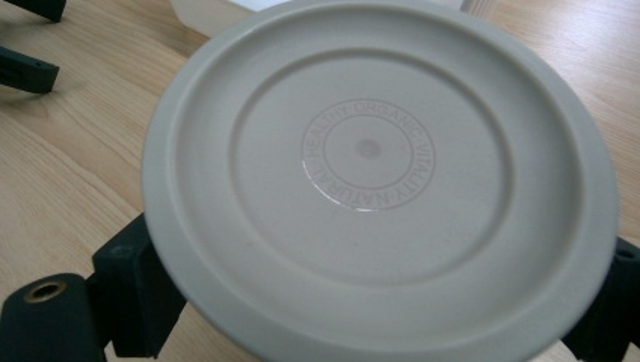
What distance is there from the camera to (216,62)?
8.1cm

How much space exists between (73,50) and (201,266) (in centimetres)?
28.8

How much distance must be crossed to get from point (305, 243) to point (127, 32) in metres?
0.289

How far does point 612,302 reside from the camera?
0.066 metres

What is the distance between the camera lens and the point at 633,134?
0.205 m

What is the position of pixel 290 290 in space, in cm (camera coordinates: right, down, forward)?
(-0.5, 2.1, 6.2)

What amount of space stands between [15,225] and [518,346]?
0.229 m

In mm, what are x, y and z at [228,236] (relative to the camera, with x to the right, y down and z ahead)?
(-18, 11, 67)

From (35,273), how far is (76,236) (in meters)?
0.023

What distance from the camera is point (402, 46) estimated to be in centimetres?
8.9

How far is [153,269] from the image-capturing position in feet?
0.228

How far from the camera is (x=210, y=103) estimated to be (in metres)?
0.080

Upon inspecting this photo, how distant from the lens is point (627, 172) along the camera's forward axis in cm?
18.9

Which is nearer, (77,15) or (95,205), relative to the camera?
(95,205)

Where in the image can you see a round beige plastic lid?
[378,181]

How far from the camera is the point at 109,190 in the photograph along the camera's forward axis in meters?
0.186

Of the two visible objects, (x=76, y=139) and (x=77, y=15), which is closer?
(x=76, y=139)

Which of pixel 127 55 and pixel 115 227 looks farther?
pixel 127 55
